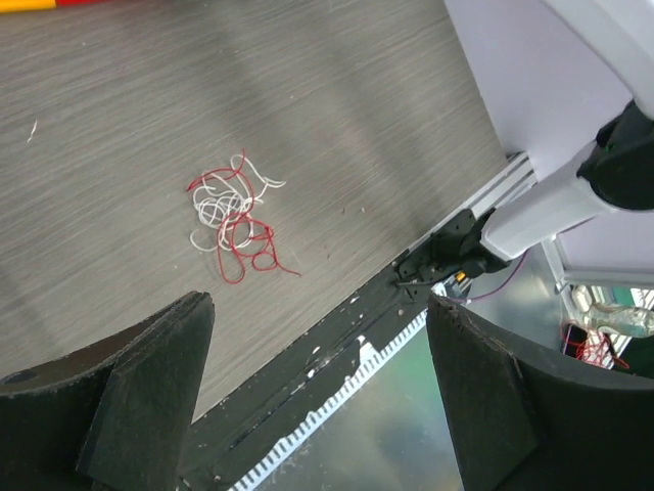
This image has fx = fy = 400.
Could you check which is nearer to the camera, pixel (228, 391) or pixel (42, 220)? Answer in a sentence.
Weighing pixel (228, 391) against pixel (42, 220) for camera distance, the nearer is pixel (42, 220).
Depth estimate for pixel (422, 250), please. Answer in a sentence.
Pixel (422, 250) appears at a camera distance of 0.667 meters.
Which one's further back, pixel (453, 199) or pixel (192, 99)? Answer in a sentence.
Of pixel (453, 199) and pixel (192, 99), the more remote from the camera is pixel (453, 199).
